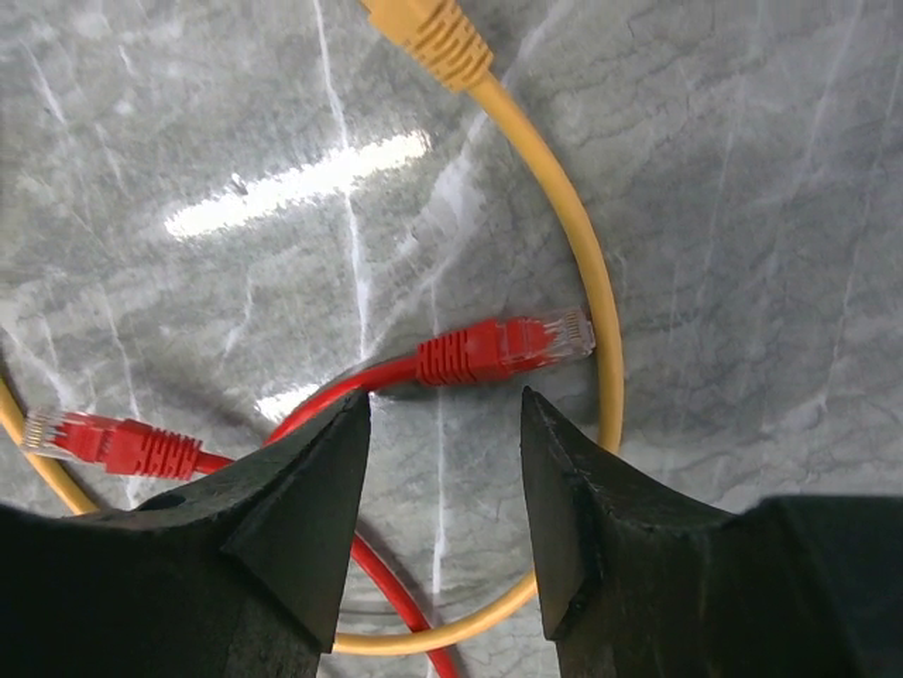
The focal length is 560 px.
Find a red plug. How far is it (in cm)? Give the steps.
Location: (487, 352)
Endpoints: (417, 365), (591, 330)
Apparent size = √((591 - 417)² + (365 - 330)²) = 177 px
Physical size ≈ 4.6 cm
Depth = focal length · physical size / apparent size = 560 · 4.6 / 177 = 14.6 cm
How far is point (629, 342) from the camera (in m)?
0.141
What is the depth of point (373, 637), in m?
0.181
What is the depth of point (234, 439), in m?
0.171
